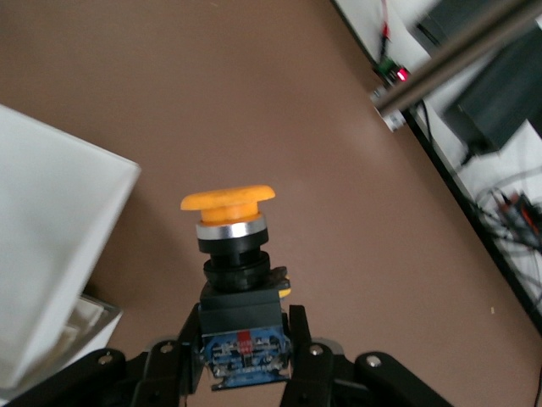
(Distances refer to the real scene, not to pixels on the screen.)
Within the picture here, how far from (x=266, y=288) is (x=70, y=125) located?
20.89 inches

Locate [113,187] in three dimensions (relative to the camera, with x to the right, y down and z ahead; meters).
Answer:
(-0.162, -0.017, 0.331)

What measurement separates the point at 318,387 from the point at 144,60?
1.924 ft

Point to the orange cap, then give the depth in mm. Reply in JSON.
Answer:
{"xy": [227, 197], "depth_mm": 123}

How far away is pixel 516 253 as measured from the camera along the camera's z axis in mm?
635

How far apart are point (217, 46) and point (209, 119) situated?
132 millimetres

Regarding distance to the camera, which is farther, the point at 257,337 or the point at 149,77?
the point at 149,77

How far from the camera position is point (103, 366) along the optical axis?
105 mm

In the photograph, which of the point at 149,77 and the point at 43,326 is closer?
the point at 43,326

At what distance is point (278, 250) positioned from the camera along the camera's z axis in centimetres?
56.2

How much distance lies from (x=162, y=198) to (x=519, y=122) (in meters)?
0.644

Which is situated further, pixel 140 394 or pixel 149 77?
pixel 149 77

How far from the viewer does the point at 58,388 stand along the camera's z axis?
9.6 centimetres

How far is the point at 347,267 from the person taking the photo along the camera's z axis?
1.904ft

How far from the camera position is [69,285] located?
0.302 meters

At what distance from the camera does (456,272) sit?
0.614 metres

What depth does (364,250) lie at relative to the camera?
0.587 metres

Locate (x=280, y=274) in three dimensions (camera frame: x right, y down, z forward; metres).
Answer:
(0.003, 0.030, 0.140)
